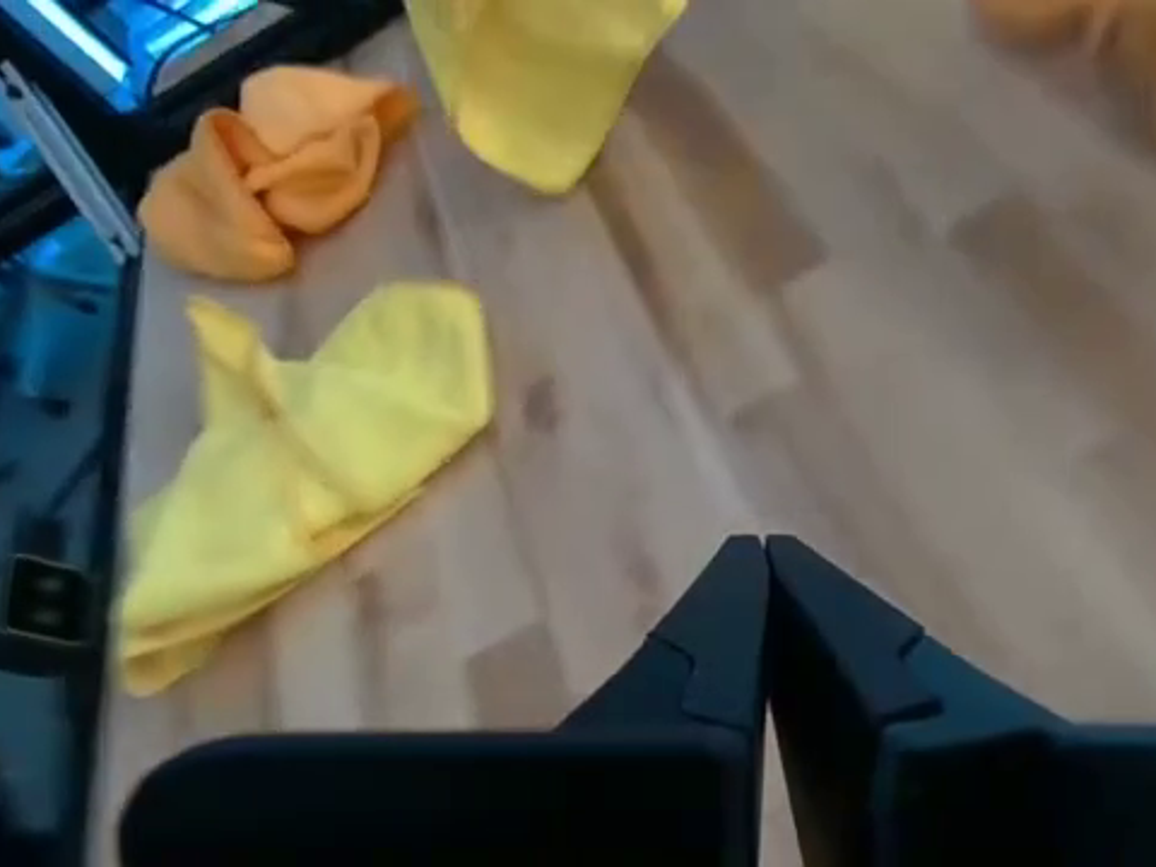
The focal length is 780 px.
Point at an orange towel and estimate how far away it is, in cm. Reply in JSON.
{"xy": [273, 172], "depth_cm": 48.4}
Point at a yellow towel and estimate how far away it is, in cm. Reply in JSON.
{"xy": [335, 425], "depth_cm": 37.9}
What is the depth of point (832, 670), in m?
0.070
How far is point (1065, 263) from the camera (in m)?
0.316
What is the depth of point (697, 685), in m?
0.065
